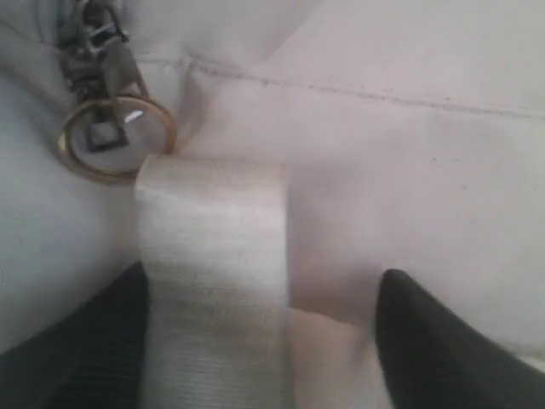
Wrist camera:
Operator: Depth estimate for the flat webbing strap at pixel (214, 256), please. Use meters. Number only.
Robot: 0.107
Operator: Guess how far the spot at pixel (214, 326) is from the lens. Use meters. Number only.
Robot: 0.108
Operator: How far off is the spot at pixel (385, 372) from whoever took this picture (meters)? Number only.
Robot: 0.112
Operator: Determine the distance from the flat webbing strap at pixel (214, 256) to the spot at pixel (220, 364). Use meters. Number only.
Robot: 0.027
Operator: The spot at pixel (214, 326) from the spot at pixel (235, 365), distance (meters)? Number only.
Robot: 0.011
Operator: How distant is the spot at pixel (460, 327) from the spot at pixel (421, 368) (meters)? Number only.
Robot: 0.013
